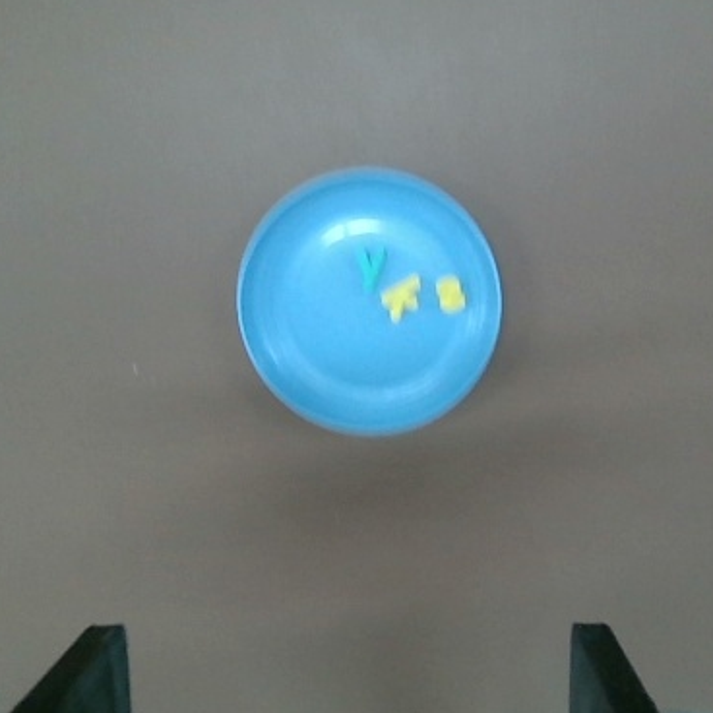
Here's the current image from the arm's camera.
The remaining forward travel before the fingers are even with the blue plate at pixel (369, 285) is 16.5 inches.
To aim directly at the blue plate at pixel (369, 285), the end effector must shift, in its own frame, up.
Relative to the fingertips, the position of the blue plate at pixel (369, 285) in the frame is higher.
